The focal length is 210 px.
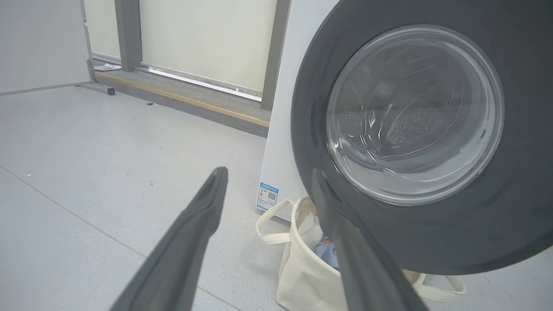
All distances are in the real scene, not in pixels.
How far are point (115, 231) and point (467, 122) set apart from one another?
0.90 meters

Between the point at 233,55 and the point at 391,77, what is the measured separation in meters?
1.17

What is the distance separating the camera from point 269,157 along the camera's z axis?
2.010 ft

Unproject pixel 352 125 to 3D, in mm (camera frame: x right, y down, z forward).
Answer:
(190, -62, 527)

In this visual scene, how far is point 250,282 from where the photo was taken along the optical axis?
0.52 m

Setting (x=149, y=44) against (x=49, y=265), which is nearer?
(x=49, y=265)

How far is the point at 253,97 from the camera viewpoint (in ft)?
4.70

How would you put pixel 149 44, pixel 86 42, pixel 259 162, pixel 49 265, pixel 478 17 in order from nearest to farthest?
pixel 478 17 < pixel 49 265 < pixel 259 162 < pixel 86 42 < pixel 149 44

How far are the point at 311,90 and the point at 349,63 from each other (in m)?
0.10

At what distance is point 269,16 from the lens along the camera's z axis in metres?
1.22

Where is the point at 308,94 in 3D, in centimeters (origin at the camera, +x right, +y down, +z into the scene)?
(7.6, -12.8, 48.8)

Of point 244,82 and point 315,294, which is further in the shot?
point 244,82

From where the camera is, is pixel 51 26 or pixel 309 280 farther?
pixel 51 26

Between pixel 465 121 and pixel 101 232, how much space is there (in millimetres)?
924

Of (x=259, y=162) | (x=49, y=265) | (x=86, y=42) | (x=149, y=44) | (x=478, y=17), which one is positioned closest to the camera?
(x=478, y=17)

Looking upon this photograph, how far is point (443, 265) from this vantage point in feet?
1.17

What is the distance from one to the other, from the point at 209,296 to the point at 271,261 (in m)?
0.18

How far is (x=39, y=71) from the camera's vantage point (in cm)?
113.3

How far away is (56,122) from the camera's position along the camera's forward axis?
3.254 feet

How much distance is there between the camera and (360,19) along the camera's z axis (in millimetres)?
396

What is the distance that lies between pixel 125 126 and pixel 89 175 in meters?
0.42

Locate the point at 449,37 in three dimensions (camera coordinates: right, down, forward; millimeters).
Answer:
(320, -208, 375)

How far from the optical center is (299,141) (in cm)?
53.1
